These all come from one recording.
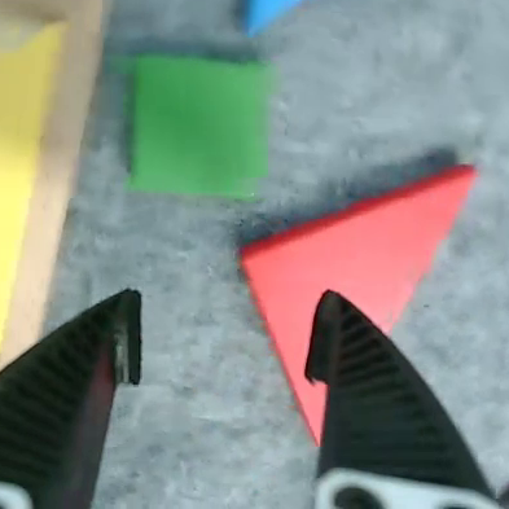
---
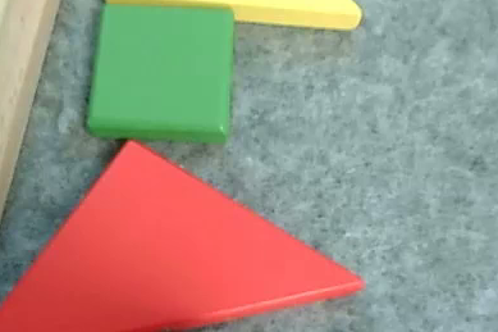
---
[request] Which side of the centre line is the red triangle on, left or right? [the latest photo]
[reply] left
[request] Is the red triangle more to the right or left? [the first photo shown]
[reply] right
